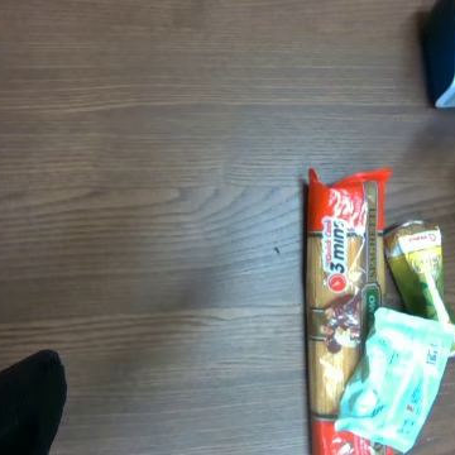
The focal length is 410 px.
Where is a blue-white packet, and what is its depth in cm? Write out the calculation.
Location: (391, 391)
Edges: (360, 365), (435, 394)
Apparent size = sqrt((435 - 360)^2 + (394 - 365)^2) = 80 px
Real size ≈ 7.4 cm
Depth = focal length * real size / apparent size = 410 * 7.4 / 80 = 37.9 cm
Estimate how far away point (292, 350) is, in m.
0.430
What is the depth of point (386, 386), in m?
0.384
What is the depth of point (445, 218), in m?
0.472
